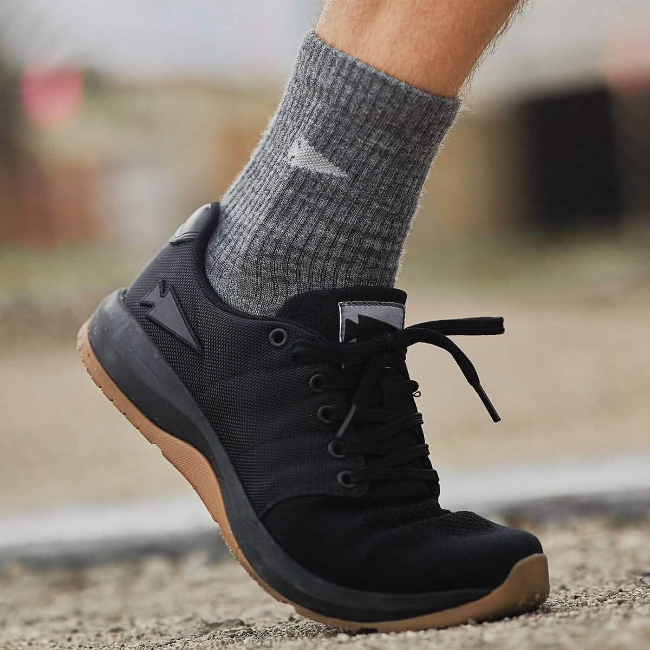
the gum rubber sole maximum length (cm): 25.9
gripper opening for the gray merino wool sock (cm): 9.2
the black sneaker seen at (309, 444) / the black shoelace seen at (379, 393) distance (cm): 4.6
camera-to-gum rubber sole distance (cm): 80.0
